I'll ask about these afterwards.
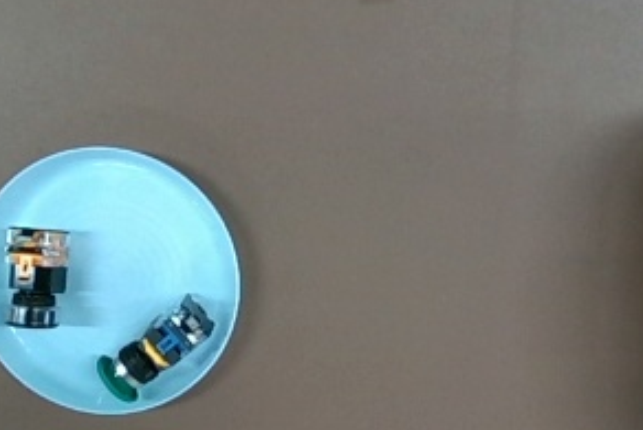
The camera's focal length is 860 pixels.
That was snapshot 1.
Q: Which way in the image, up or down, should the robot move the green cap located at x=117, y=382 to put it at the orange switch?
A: up
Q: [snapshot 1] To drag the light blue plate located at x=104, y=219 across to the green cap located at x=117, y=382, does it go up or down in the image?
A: down
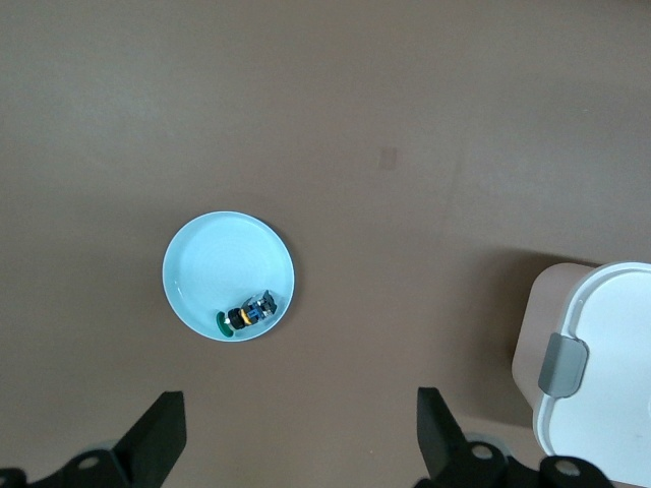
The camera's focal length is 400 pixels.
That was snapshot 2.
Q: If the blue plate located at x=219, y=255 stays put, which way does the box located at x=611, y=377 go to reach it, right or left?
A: left
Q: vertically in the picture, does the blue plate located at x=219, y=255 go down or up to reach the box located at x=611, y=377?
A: down
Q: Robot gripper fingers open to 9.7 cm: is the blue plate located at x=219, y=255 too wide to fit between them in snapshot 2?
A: yep
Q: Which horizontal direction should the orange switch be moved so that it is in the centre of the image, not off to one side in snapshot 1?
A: right
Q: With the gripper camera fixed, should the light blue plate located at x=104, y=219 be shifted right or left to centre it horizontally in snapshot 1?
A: right
